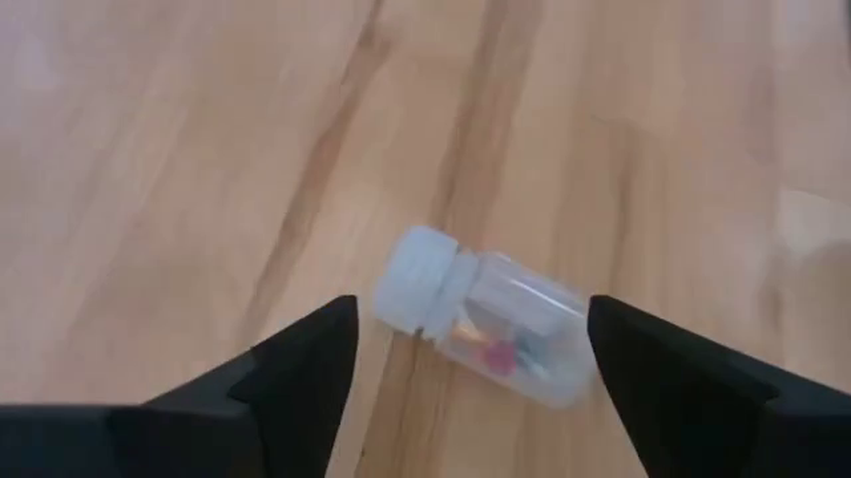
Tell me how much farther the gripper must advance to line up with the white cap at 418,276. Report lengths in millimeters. 29 millimeters
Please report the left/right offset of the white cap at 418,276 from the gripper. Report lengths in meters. 0.014 meters to the left
